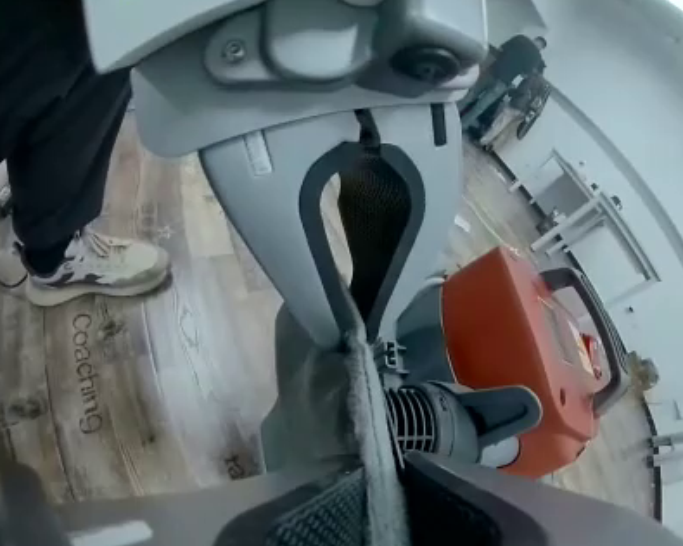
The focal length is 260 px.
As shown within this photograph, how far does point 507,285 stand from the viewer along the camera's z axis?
175 mm

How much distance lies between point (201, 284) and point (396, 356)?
46.6 cm

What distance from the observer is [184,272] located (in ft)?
1.738

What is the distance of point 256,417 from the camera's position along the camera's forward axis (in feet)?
1.383

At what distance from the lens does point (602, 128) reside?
2.424 meters

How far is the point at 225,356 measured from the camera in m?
0.467

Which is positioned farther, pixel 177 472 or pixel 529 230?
pixel 529 230

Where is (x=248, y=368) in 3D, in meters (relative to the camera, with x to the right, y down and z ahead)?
(-0.181, 0.174, 0.470)

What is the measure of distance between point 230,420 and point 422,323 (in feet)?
1.262

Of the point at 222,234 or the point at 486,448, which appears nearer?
the point at 486,448

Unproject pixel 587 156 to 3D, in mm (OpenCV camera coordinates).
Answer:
(3323, -1883, 2682)

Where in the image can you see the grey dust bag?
(363, 415)

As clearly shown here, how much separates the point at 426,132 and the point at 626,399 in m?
3.501

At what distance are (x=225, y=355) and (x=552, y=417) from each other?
504 millimetres

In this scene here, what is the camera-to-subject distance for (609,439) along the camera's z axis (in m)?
0.934

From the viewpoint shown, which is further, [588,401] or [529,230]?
[529,230]

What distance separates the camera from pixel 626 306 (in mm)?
2298

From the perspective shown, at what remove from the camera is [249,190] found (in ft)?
0.294
